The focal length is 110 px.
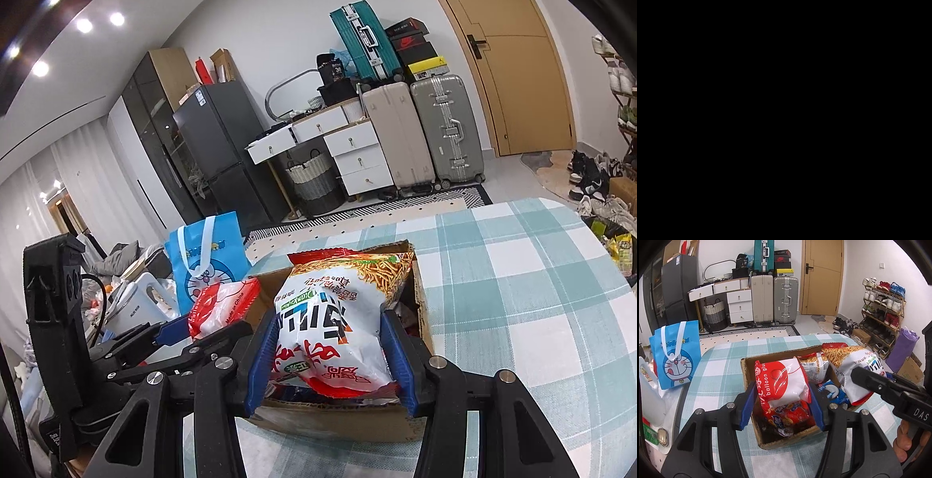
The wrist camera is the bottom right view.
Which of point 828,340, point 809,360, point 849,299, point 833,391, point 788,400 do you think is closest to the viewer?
point 788,400

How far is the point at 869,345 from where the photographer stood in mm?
1349

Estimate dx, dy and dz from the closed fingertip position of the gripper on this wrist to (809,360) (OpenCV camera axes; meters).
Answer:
(0.056, -0.023, 0.093)

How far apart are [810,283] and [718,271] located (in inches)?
70.90

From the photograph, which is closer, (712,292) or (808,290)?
(712,292)

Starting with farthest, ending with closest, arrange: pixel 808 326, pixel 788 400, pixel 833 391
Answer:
1. pixel 808 326
2. pixel 833 391
3. pixel 788 400

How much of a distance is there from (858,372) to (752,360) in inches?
7.06

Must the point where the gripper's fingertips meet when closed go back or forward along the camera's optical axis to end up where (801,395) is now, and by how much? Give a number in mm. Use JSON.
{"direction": "back", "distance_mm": 25}

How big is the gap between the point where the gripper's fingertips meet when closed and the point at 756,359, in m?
0.102

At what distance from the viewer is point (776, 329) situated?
1.664 m

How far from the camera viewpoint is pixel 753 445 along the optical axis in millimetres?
162

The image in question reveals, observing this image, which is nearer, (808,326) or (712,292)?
(712,292)

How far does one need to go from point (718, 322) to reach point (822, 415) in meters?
1.890

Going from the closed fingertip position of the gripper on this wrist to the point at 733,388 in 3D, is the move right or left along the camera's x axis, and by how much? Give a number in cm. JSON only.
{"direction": "left", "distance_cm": 12.9}

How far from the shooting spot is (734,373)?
0.320 m

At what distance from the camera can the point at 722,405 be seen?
23.0 centimetres

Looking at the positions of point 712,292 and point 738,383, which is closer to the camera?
point 738,383

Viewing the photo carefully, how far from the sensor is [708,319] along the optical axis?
1455 millimetres

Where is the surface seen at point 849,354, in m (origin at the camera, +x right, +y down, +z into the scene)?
(0.081, 0.000, 0.119)

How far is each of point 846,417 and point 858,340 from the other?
61.09 inches

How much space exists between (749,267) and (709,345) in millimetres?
1277

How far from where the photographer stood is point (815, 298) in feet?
7.123

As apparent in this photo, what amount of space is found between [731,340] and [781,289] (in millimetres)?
1005

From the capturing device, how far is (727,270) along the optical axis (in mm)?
1367

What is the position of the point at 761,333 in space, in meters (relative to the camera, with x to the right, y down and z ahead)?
(-0.289, -0.288, 1.536)

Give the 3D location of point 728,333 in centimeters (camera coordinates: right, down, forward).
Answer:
(-79.7, -30.9, 153.5)

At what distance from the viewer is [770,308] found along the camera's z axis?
5.219 ft
